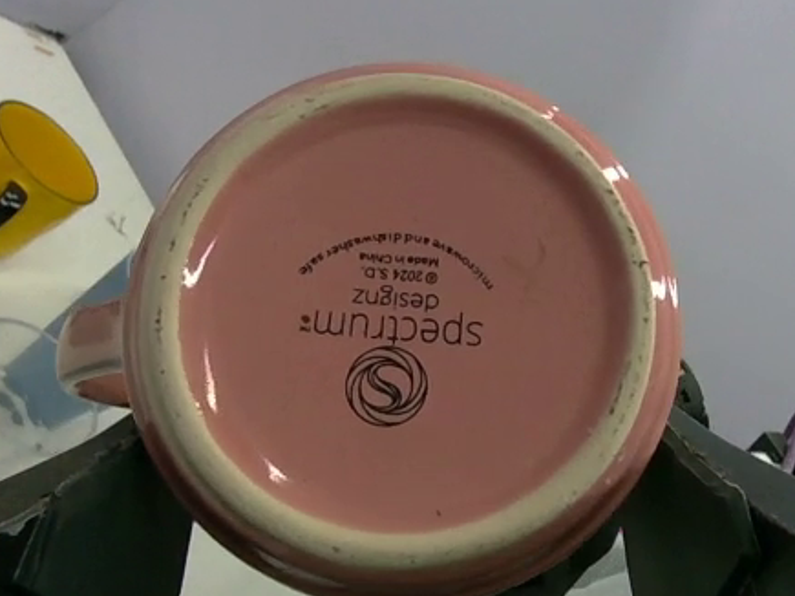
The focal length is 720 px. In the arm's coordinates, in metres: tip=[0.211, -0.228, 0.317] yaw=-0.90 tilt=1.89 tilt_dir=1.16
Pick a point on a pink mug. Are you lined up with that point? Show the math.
Pink mug: at (390, 344)
Going straight down, the gripper lands: left of the picture
Offset right in the picture ~ -0.027 m (measured parallel to the ground, though from here the point appears right of the landing spot)
Offset up in the picture ~ -0.041 m
Picture right, in the arm's axes = (cos(yaw), sin(yaw)) = (cos(-0.90), sin(-0.90)) = (0.622, -0.783)
Picture up, in the arm's axes = (-sin(yaw), cos(yaw)) = (0.783, 0.622)
Move = offset right * picture right + offset up * picture up = -0.027 * (0.622, -0.783) + (-0.041) * (0.783, 0.622) = (-0.049, -0.004) m
Target = tip + move = (0.211, -0.228) + (-0.049, -0.004) = (0.162, -0.232) m
Length of the move = sqrt((-0.049)**2 + (-0.004)**2) = 0.049 m
Lined up (within 0.02 m)? 0.049 >= 0.02, so no
